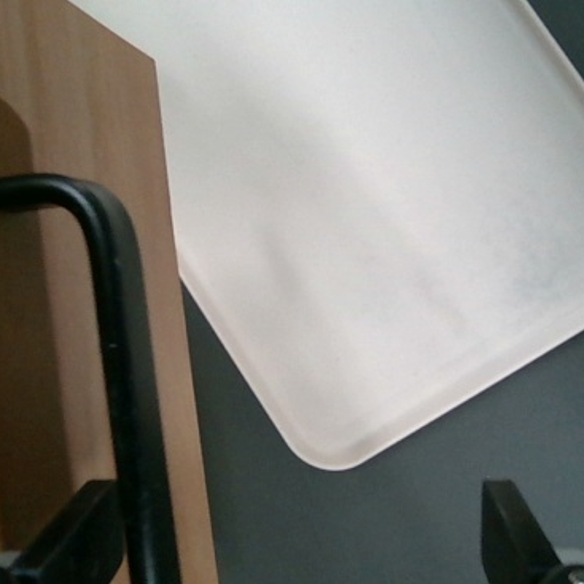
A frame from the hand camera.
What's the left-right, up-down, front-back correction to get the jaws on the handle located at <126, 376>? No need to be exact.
4 centimeters left, 3 centimeters up and 1 centimeter back from the fingertips.
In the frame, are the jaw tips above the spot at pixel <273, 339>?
No.
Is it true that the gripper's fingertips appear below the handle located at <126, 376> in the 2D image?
Yes.
